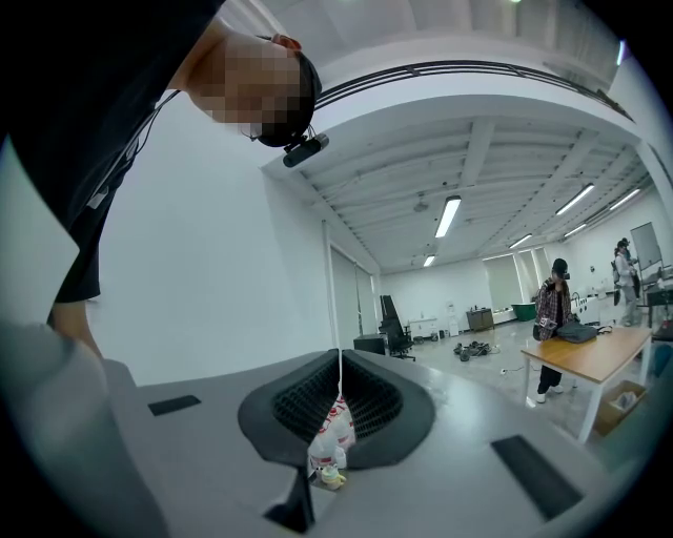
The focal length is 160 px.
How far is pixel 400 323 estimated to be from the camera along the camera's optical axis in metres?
4.785

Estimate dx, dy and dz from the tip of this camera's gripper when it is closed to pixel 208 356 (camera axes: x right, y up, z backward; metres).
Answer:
(-0.642, -0.367, -0.479)

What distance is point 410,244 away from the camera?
3.677 m

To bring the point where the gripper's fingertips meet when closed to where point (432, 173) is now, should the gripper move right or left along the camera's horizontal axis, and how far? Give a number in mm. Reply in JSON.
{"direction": "right", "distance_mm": 1123}

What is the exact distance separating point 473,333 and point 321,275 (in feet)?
18.854

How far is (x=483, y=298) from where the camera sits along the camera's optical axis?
429.4 centimetres

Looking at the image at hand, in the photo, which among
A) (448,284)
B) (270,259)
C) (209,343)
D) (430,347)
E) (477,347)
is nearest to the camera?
(209,343)

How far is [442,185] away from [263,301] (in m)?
2.455

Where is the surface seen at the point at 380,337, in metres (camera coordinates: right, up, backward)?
(0.504, -0.852, -1.906)

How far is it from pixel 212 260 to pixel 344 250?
240.8 centimetres

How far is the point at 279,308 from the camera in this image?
112.8cm

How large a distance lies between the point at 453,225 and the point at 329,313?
3.021m

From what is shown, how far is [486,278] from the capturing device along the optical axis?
434.5 centimetres

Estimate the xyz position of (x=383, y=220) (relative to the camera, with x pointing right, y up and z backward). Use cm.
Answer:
(73.3, 88.7, -260.3)

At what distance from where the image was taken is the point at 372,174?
162.2 centimetres

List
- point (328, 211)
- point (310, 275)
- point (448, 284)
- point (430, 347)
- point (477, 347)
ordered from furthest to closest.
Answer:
point (448, 284) → point (430, 347) → point (477, 347) → point (328, 211) → point (310, 275)

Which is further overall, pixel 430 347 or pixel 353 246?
pixel 430 347

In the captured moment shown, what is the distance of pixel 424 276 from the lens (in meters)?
5.052

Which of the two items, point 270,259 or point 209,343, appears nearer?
point 209,343

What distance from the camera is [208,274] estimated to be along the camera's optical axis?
68.2cm

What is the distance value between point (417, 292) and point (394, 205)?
12.315 ft

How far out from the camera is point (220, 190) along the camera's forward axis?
77.7cm

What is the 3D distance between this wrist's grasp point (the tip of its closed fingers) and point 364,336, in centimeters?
222.0

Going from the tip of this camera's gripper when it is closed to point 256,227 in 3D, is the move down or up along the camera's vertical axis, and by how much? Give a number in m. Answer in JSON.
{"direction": "up", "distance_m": 0.369}

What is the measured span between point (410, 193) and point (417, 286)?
152.20 inches

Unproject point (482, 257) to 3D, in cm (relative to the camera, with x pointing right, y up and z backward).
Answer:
(500.8, 48.0, -449.1)
